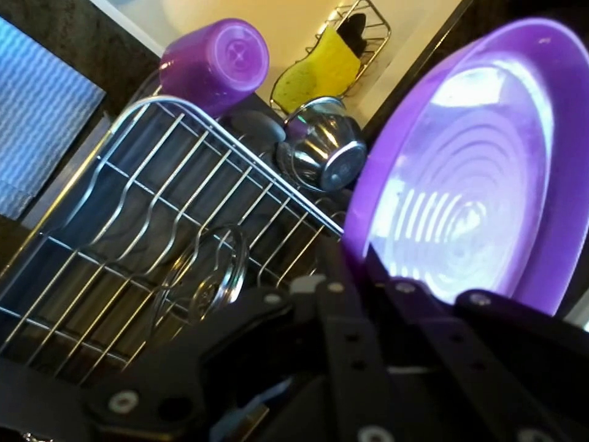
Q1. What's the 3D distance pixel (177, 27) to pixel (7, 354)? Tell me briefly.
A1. About 47.6 centimetres, straight-line.

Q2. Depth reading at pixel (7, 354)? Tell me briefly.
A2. Estimated at 42.8 centimetres.

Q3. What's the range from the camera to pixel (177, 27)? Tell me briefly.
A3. I'd say 63.8 centimetres.

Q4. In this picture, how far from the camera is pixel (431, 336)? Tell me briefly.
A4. Pixel (431, 336) sits about 10.2 centimetres away.

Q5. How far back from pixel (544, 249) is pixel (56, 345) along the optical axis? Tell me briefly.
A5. It's 19.5 centimetres deeper.

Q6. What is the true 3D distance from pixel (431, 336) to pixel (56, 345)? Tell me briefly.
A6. The distance is about 46.1 centimetres.

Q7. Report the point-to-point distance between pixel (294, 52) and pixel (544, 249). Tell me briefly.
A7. Around 57.2 centimetres.

